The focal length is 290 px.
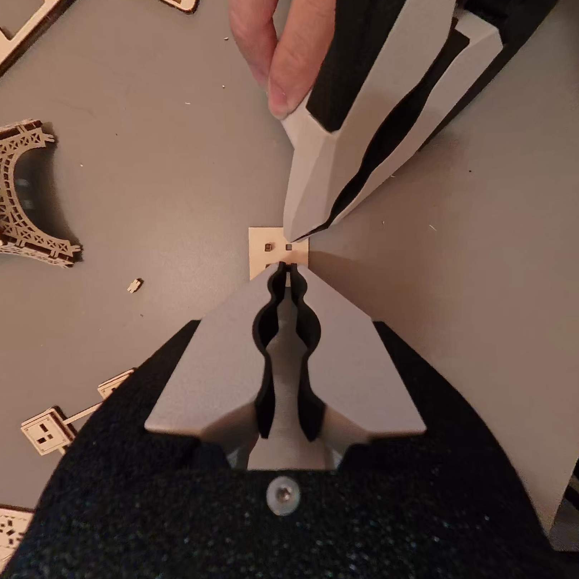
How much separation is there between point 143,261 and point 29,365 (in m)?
0.099

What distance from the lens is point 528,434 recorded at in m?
0.176

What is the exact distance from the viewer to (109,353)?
6.67 inches

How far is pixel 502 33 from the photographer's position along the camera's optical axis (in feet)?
0.319

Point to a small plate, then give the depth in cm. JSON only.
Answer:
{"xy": [279, 249], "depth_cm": 15.6}

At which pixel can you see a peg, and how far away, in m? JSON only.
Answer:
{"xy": [135, 285], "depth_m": 0.159}

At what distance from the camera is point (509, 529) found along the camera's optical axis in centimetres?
4.9

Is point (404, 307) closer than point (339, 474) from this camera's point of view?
No

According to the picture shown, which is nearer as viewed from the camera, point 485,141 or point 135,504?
point 135,504

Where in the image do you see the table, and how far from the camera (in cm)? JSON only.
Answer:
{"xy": [165, 178], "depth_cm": 15.1}

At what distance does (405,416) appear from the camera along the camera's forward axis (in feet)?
0.219

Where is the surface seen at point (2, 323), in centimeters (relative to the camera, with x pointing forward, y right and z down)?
(16.6, -16.9, 2.0)

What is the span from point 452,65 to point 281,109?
5.7 centimetres

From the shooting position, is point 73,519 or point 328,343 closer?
point 73,519

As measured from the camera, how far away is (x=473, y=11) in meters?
0.096

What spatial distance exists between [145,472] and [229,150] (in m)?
0.142

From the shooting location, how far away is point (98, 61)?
14.2 centimetres

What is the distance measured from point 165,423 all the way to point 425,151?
16.2 cm

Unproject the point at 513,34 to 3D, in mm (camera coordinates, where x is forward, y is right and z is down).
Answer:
(101, 75, -86)

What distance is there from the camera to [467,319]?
164mm
